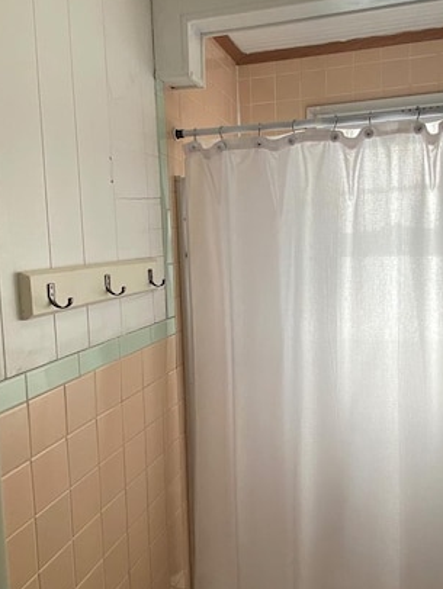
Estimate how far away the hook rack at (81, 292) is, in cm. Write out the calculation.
Opposite edges: (17, 296), (165, 279)
Actual span ≈ 30.9 cm
Span in pixels = √((165 − 17)² + (296 − 279)²) = 149 px
Focal length ≈ 500 px
Distance = focal length × actual span / span in pixels = 500 × 30.9 / 149 = 103.7 cm
